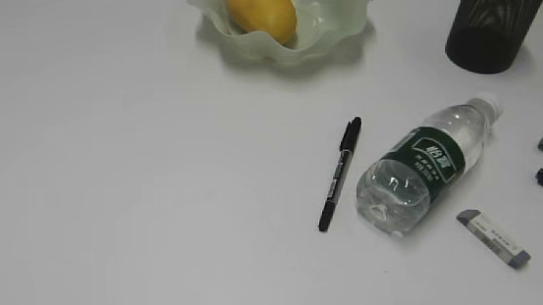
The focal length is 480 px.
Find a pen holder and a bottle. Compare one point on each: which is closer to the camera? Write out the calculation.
Pen holder: at (490, 28), depth ≈ 50.3 cm
Bottle: at (399, 188), depth ≈ 38.1 cm
Comparison: 38.1 < 50.3
Closer: bottle
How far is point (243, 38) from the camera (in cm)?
50.3
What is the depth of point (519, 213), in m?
0.43
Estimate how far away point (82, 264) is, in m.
0.39
